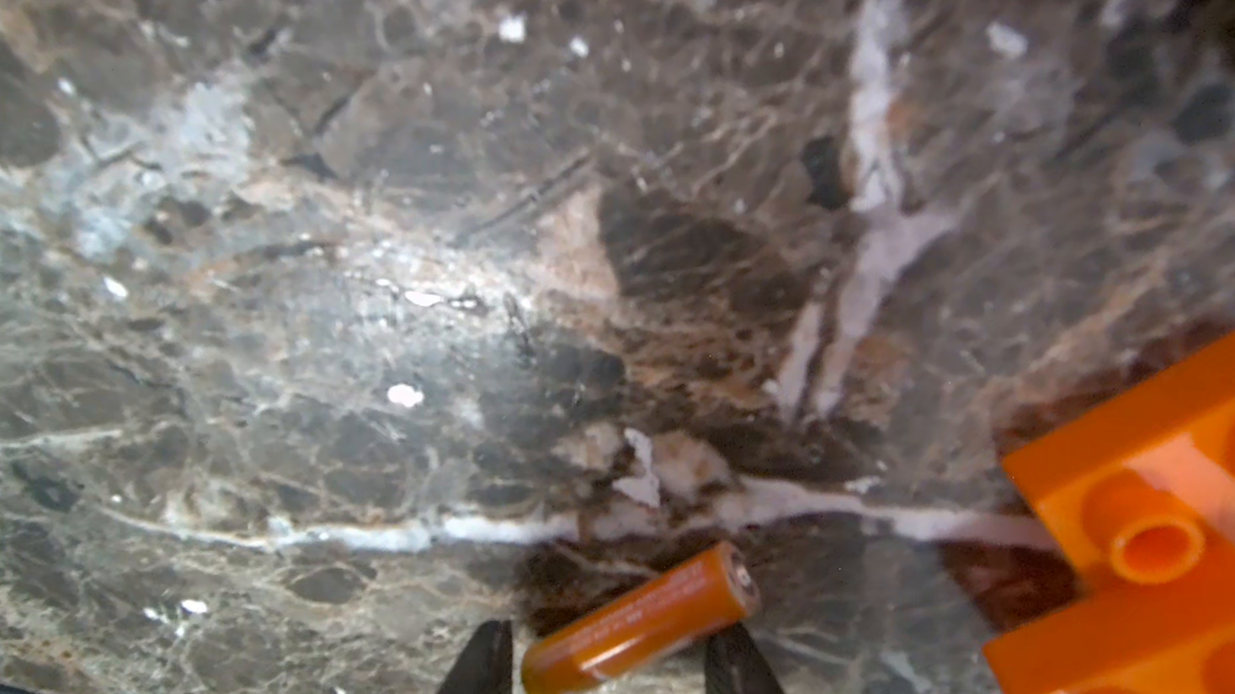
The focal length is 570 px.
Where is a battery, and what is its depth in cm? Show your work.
Pixel: (636, 624)
Edges: (526, 692), (748, 571)
Apparent span = sqrt((748 - 526)**2 + (692 - 571)**2) = 253 px
Actual span ~ 4.3 cm
Depth = focal length * actual span / apparent span = 570 * 4.3 / 253 = 9.7 cm
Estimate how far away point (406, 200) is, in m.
0.078
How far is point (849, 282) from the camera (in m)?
0.074
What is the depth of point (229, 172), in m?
0.080
